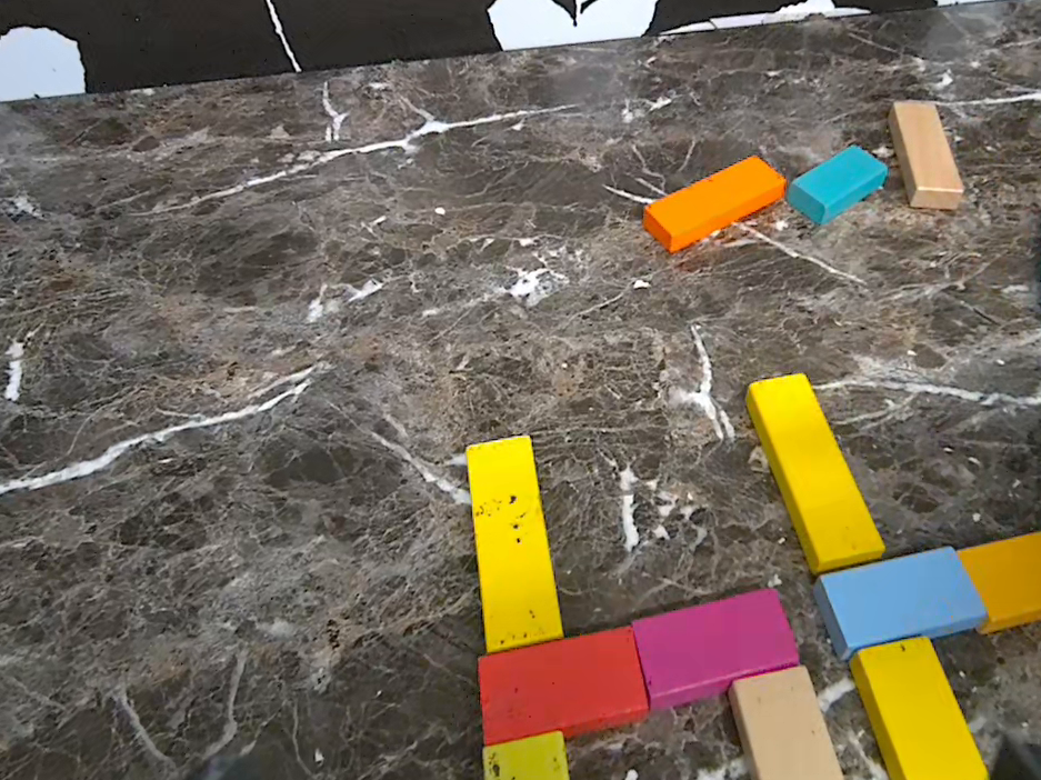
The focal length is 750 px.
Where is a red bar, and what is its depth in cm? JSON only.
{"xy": [570, 688], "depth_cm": 27.5}
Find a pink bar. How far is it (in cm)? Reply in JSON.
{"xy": [726, 641], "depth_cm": 28.6}
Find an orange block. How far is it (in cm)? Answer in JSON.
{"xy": [726, 197], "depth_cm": 45.6}
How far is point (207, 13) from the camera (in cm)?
55.0
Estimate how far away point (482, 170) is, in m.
0.49
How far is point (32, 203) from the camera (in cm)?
45.7
